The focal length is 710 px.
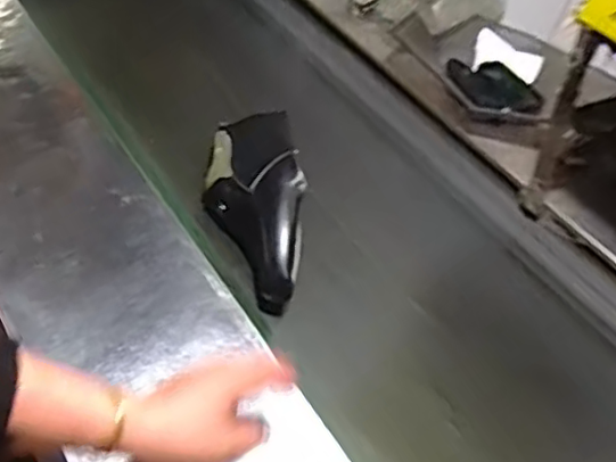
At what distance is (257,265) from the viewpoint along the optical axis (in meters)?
0.80

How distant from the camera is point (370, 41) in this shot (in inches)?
50.07

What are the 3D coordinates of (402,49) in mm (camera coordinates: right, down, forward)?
(150, -302, 1224)

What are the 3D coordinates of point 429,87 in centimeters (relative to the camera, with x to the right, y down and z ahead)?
(18.9, -23.2, 119.5)

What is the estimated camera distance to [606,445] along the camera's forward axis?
2.781 ft

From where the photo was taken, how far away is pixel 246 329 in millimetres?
712

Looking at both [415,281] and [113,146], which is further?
[415,281]

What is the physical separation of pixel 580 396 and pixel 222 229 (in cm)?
45.0

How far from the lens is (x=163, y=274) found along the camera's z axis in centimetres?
74.8

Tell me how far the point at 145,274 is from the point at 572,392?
0.50 meters

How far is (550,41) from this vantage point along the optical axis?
48.15 inches

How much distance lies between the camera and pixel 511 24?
4.165 ft

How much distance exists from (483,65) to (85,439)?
0.93 metres

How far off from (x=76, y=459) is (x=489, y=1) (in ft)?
3.12

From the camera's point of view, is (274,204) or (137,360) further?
(274,204)

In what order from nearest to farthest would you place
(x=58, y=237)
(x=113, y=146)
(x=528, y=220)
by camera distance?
(x=58, y=237), (x=113, y=146), (x=528, y=220)

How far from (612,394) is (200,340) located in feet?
1.56

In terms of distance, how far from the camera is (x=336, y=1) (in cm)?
131.1

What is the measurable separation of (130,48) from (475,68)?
93.3 centimetres

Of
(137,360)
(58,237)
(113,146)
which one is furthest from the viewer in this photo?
(113,146)

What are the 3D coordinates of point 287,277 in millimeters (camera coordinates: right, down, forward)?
(-25, 50, 780)

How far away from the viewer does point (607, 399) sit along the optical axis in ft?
2.83

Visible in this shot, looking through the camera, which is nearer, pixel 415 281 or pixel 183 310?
pixel 183 310
